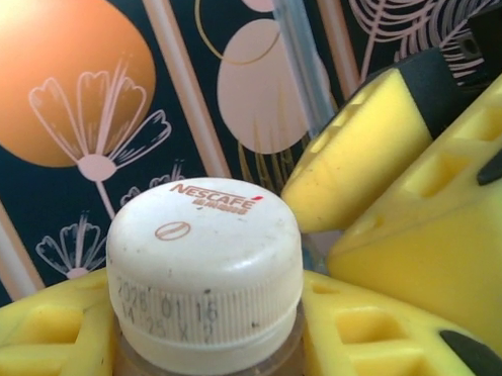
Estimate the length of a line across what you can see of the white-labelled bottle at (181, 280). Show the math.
Physical span ~ 3.1 cm
Edges: (108, 280), (302, 280)
Span in pixels = 302 - 108 = 194 px
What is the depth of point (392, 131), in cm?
13.6
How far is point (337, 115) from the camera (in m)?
0.151
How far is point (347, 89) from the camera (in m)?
0.746
